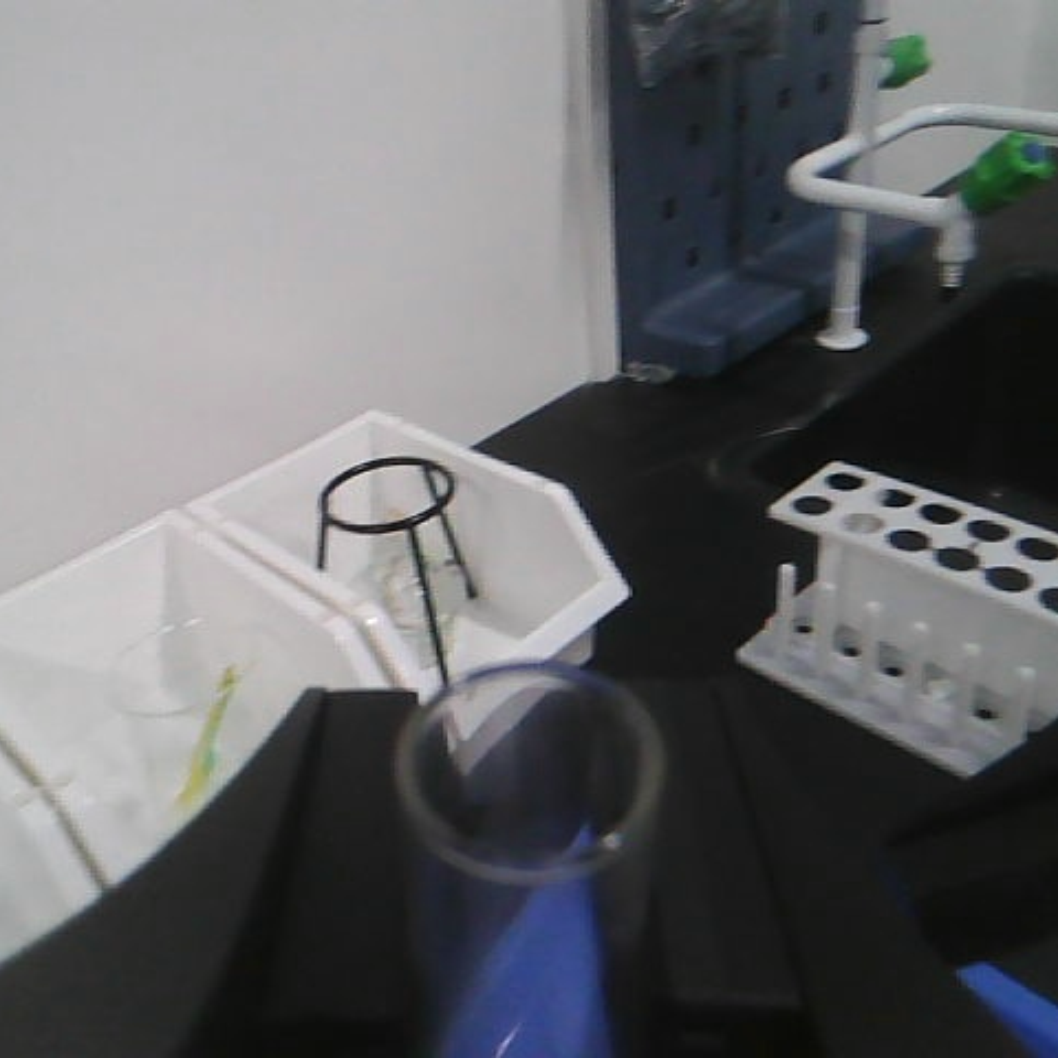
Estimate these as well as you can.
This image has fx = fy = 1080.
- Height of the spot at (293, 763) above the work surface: 39.4 centimeters
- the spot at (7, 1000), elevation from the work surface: 40.6 centimeters
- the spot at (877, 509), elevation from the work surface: 9.8 centimeters
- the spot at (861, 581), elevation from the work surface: 7.2 centimeters
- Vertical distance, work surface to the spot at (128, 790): 2.5 centimeters
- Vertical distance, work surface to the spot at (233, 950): 40.2 centimeters
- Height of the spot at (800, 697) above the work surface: 0.0 centimeters
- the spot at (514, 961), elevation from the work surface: 39.0 centimeters
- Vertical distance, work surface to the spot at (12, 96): 36.1 centimeters
